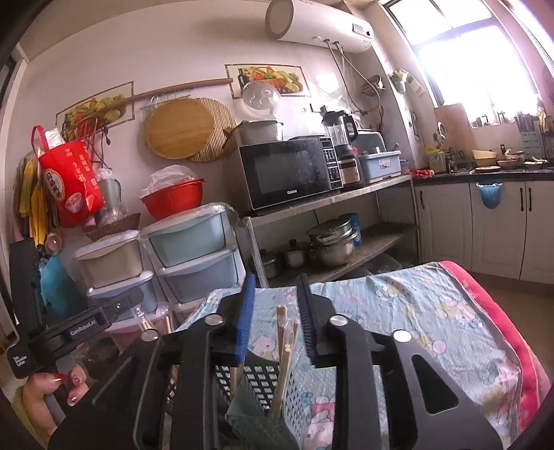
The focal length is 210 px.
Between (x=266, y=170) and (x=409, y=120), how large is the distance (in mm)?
1462

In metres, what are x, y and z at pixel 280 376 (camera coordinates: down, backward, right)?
(0.120, -0.141, 0.005)

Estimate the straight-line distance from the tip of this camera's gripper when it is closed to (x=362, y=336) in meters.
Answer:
0.070

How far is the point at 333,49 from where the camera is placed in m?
1.220

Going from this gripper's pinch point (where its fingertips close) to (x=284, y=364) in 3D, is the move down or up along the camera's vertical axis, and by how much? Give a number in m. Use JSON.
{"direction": "down", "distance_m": 0.067}

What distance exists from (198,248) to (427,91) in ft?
6.844

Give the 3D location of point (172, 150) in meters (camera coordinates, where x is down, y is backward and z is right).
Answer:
(-0.390, -0.941, -0.521)

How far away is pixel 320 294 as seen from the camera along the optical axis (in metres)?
0.543

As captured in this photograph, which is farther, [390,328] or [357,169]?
[357,169]

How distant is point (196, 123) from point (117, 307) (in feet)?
3.529

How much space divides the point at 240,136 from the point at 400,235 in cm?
107.4

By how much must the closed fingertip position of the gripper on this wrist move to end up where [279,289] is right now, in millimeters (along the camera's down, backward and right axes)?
(154, -504, 13)

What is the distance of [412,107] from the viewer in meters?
1.382

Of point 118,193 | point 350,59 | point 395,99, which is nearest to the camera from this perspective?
point 118,193

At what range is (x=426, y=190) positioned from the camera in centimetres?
113.0

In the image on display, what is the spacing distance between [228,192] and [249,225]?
15.33 inches

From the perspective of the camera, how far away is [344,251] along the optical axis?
979 mm

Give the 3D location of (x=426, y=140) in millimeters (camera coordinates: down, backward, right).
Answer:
(-753, -1383, 1314)

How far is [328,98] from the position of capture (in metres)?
1.355

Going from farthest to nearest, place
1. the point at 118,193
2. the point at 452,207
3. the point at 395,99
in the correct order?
the point at 395,99
the point at 452,207
the point at 118,193

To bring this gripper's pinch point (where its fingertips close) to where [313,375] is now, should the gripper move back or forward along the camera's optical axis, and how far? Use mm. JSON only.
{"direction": "forward", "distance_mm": 155}

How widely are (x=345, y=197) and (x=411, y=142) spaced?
1033 mm

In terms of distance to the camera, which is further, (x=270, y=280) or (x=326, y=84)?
(x=326, y=84)

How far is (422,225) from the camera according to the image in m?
1.219

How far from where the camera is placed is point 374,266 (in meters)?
1.163

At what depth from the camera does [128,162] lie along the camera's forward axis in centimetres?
88.1
